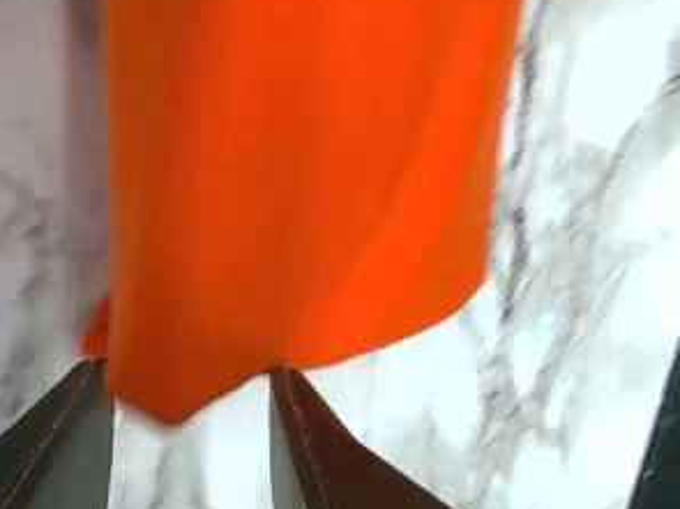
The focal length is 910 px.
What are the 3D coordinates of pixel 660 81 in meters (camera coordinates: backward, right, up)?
(-0.246, 0.082, 0.045)

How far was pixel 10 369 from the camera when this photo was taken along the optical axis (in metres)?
0.18

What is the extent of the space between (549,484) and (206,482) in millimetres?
109

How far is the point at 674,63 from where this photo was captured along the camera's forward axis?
24.7cm

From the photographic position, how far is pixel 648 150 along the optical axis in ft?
0.82

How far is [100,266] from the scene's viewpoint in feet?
0.61

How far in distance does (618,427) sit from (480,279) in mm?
79

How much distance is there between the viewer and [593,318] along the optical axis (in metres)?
0.26

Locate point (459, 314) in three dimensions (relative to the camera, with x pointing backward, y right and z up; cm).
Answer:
(-23.5, 3.0, -1.5)

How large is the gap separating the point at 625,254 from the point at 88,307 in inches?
5.86

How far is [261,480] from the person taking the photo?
22.0cm

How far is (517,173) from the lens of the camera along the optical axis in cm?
23.2

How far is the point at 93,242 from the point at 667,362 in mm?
178

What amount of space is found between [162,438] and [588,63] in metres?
0.14

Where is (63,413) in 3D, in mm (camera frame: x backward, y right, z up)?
(-113, -36, -21)

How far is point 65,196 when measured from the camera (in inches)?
7.00

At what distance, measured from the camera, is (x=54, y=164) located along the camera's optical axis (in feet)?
0.57
